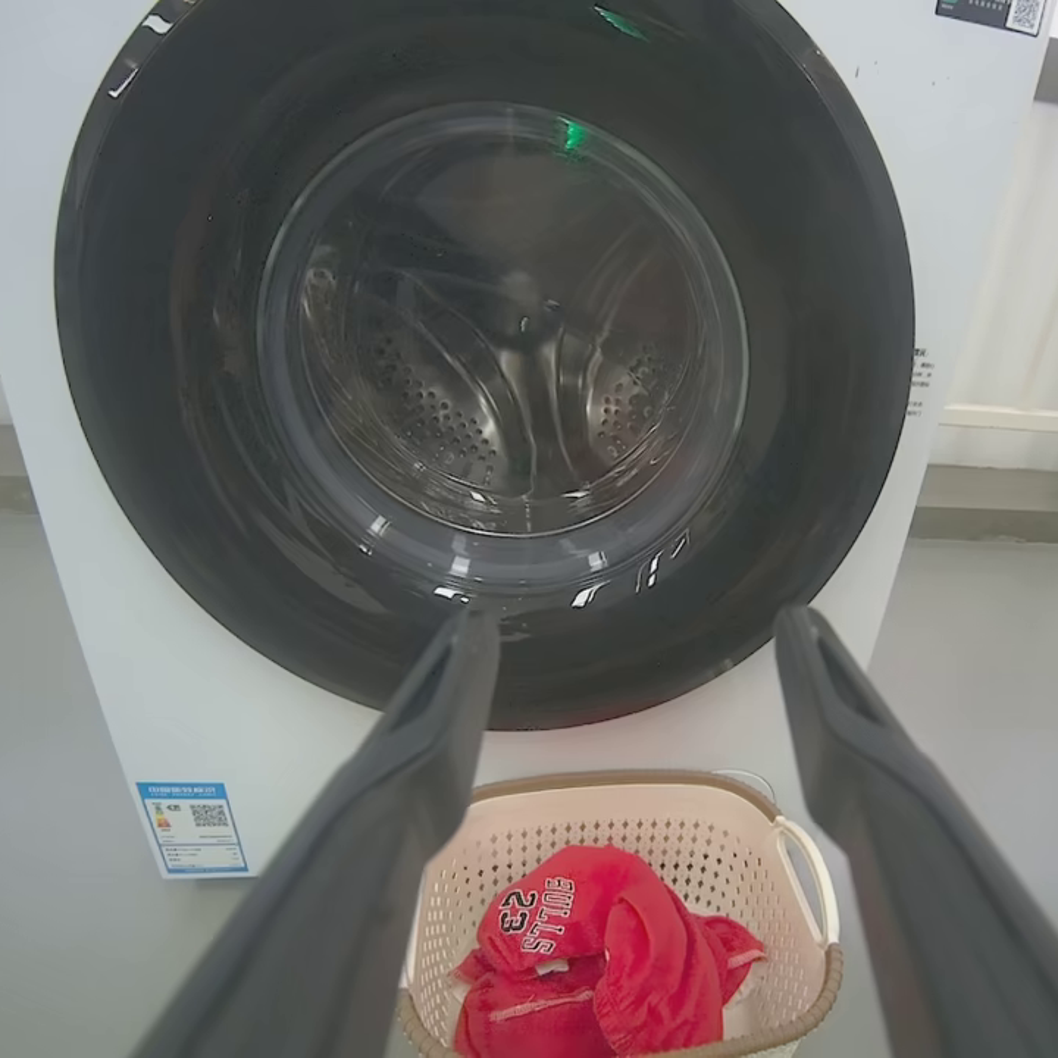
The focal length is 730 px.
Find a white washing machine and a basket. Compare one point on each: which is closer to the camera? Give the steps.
White washing machine: pixel (475, 281), depth ≈ 46.2 cm
Basket: pixel (716, 839), depth ≈ 60.6 cm
Depths: 46.2 < 60.6
Closer to the camera: white washing machine
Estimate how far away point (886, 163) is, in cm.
42.3
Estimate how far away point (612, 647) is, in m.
0.505
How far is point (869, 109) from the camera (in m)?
0.408
